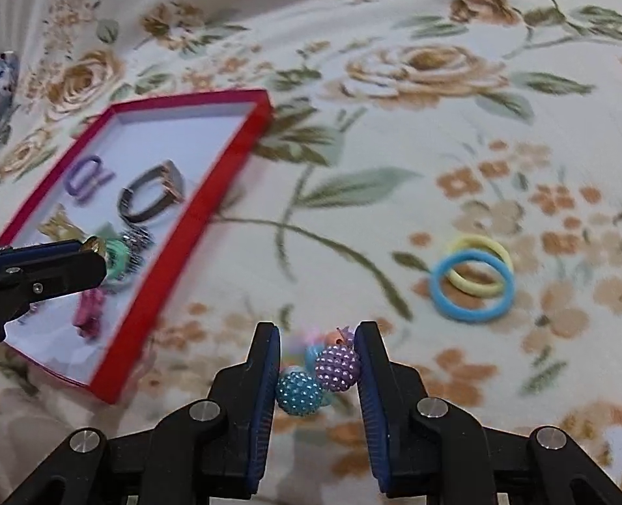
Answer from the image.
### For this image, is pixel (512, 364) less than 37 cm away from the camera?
yes

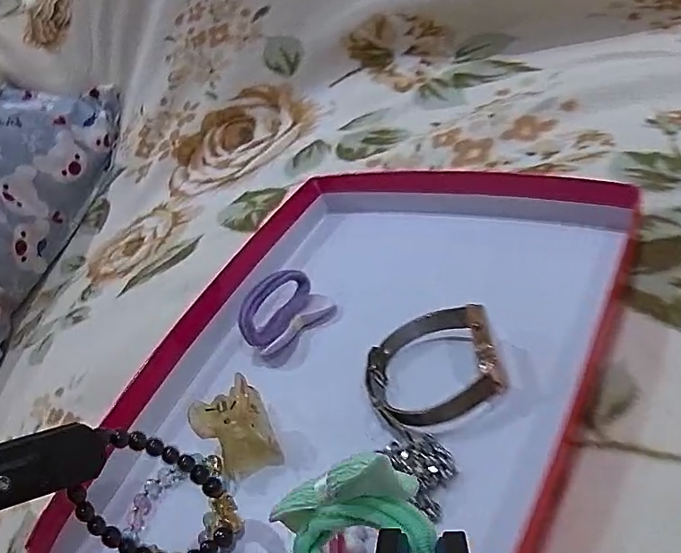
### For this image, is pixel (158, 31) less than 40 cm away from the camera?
no

